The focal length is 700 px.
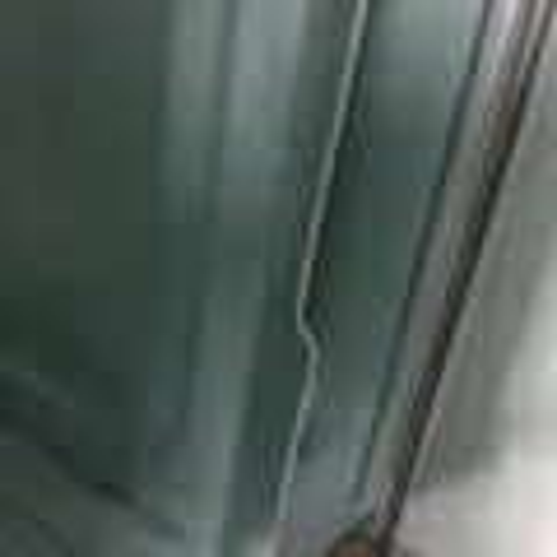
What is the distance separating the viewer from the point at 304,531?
0.239 metres

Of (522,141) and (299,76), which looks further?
(522,141)

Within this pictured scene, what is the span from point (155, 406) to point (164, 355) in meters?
0.019

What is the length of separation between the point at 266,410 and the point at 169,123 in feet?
0.270

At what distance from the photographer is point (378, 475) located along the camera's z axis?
252mm

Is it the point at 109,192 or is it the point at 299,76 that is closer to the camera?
the point at 299,76

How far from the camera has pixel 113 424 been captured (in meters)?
0.236

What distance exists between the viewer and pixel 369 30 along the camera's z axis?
0.211 meters

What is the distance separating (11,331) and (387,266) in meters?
0.137

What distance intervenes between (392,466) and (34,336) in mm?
134

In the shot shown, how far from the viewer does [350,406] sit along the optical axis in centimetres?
25.1

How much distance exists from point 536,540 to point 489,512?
1.8 cm

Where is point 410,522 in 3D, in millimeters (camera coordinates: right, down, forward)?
(43, 87, 277)

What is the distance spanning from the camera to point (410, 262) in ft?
0.734

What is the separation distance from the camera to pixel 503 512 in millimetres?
257

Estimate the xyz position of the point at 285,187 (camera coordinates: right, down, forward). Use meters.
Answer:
(-0.004, -0.028, 0.173)

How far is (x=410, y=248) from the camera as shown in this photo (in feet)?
0.730

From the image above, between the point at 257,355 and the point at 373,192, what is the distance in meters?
0.068

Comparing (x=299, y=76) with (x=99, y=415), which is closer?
(x=299, y=76)

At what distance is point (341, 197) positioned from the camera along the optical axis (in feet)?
0.755

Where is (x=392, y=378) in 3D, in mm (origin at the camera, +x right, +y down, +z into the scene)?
(31, 26, 239)
